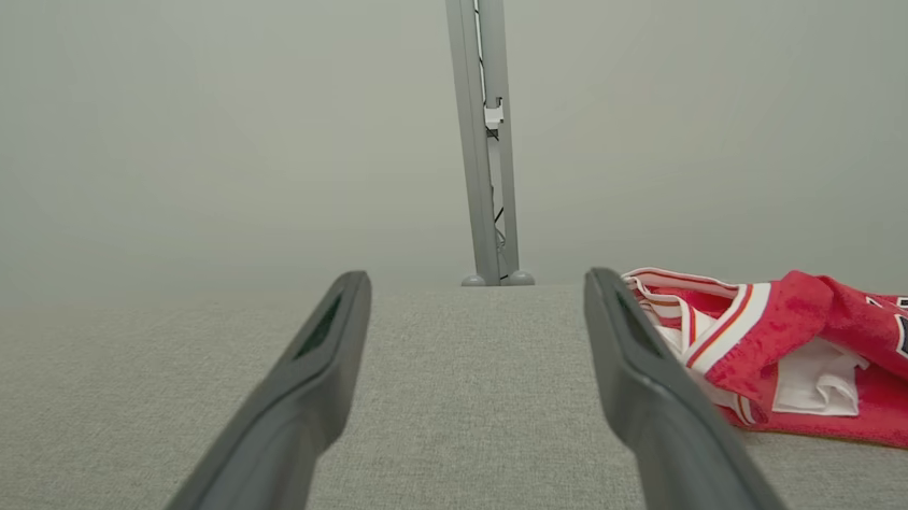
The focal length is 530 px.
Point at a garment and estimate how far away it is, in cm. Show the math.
Pixel: (831, 360)
Edge pixels: (824, 435), (844, 285)
Apparent span = sqrt((844 - 824)^2 + (435 - 285)^2) = 151 px
Physical span: about 8.1 cm
Distance from the camera = focal length * physical span / apparent span = 530 * 8.1 / 151 = 28.4 cm
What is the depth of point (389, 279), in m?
0.80
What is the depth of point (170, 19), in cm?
69.0
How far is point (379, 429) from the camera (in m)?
0.30
